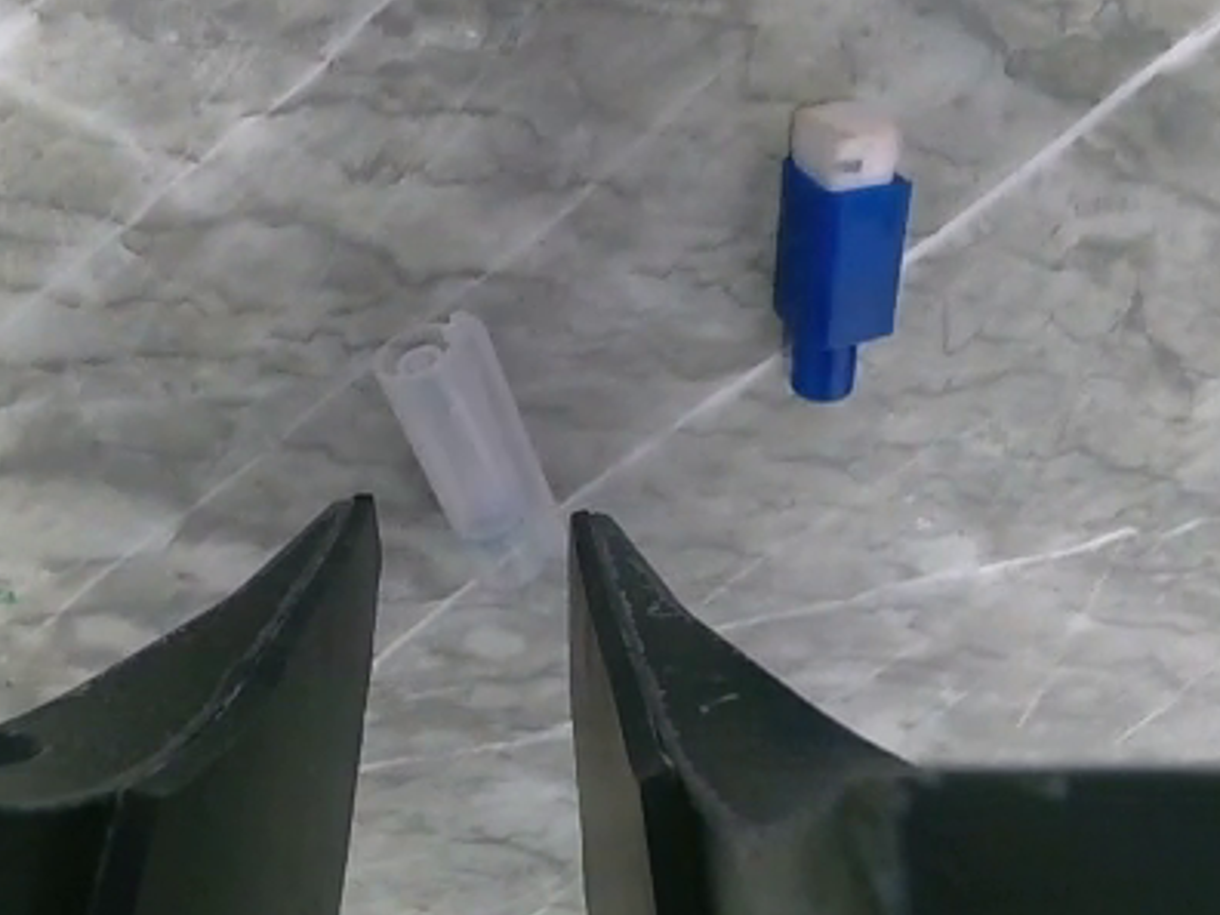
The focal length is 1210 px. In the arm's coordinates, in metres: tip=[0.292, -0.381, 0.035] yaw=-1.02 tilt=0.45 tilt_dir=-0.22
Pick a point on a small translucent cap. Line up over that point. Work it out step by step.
Small translucent cap: pixel (439, 374)
Where the gripper would land: (431, 446)
Gap right in the image ~ 0.001 m
Gap up in the image ~ 0.012 m
Image right, in the arm's axes = (cos(yaw), sin(yaw)) = (cos(-1.02), sin(-1.02)) = (0.523, -0.852)
Image up, in the arm's axes = (-sin(yaw), cos(yaw)) = (0.852, 0.523)
Move = gap right * image right + gap up * image up = 0.001 * (0.523, -0.852) + 0.012 * (0.852, 0.523) = (0.011, 0.005) m
Target = tip + move = (0.292, -0.381) + (0.011, 0.005) = (0.303, -0.376) m
Distance to move = sqrt(0.011**2 + 0.005**2) = 0.012 m
Lined up already (within 0.02 m)? 0.012 < 0.02, so yes
